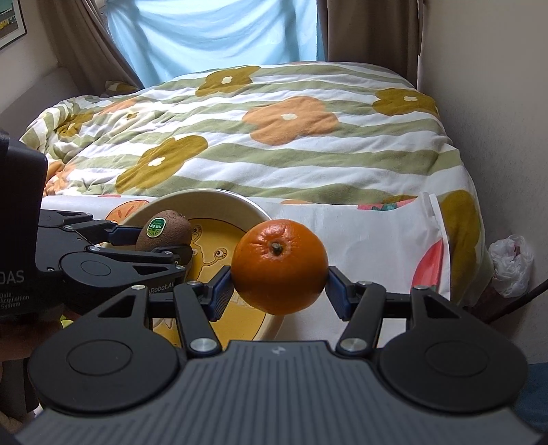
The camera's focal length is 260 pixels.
If the image were flipped so that left becomes right, which side of the brown kiwi would the orange near [278, 268] be on, left or right? left
If this image were split down the middle into two tiles, which tile would lack the brown kiwi, right or left? right
Assuming they are the same real size, which would fill more of this camera's frame, the orange near [278, 268] or the brown kiwi? the orange
